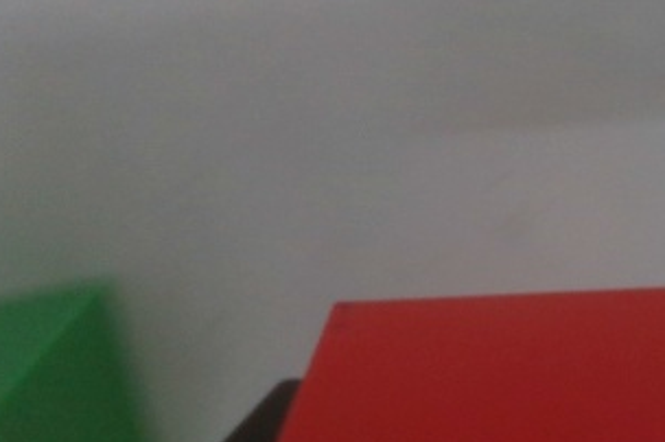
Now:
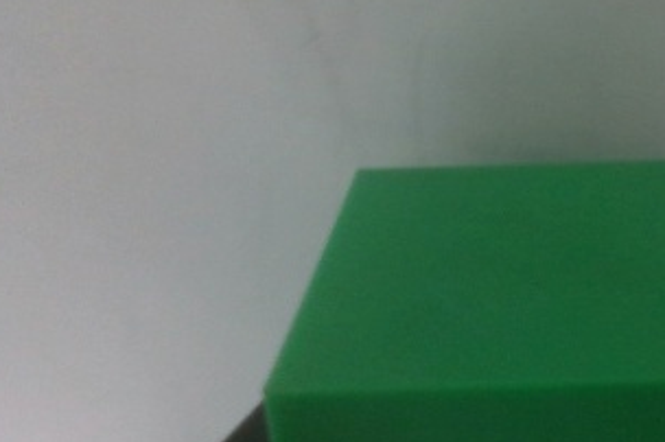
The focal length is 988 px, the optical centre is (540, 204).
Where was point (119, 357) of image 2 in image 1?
out of view
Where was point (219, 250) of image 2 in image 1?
out of view
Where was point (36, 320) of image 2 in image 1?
out of view
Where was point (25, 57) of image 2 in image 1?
out of view
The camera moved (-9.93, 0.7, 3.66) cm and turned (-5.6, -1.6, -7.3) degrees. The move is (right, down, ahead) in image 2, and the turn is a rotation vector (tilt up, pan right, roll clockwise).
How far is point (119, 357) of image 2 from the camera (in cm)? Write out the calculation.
Match in image 1: out of view, so can't triangulate
Depth ≈ 15.8 cm
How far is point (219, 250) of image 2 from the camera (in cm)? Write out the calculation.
Match in image 1: out of view, so can't triangulate
Depth ≈ 15.1 cm
